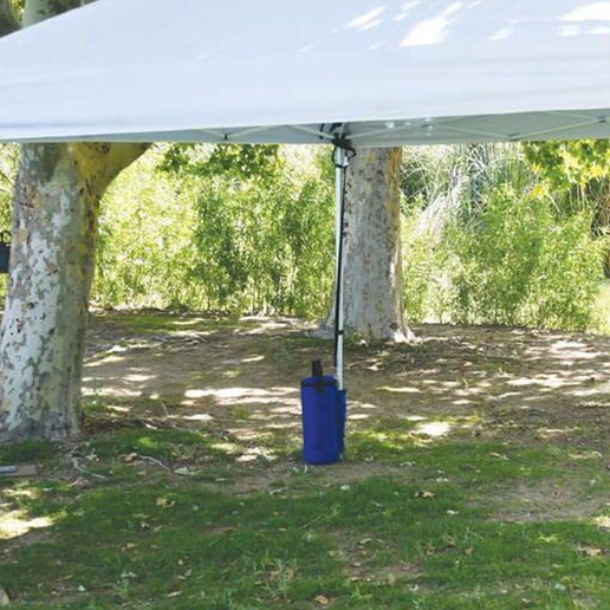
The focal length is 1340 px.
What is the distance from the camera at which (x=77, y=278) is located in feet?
23.6

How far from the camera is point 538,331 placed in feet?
37.5

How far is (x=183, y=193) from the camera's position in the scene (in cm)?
1356

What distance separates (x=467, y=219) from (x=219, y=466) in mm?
7231

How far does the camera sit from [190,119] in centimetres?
387

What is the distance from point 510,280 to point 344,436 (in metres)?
5.15

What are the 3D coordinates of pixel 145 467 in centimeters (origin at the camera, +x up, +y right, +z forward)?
(-82, -79, 677)

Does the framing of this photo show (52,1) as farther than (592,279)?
No

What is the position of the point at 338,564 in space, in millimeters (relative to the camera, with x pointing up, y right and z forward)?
(-987, 129, 5081)

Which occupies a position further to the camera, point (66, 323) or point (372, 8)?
point (66, 323)

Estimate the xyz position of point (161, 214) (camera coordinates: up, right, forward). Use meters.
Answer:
(0.90, -1.43, 13.52)

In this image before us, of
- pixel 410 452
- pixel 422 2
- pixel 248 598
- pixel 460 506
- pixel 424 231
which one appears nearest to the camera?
pixel 422 2

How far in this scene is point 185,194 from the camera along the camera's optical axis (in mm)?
13533

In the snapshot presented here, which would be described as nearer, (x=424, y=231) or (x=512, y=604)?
(x=512, y=604)

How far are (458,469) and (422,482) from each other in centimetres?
32

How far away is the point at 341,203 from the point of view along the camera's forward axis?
6.71 metres

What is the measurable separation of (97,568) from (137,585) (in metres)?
0.30

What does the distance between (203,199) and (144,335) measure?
2.06 metres

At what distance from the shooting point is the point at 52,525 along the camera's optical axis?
228 inches

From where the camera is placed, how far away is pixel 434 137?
6.83 m

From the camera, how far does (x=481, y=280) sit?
12139mm

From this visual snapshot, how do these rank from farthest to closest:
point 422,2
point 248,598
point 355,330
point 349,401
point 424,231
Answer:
1. point 424,231
2. point 355,330
3. point 349,401
4. point 248,598
5. point 422,2

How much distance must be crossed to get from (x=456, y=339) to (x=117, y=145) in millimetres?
4414
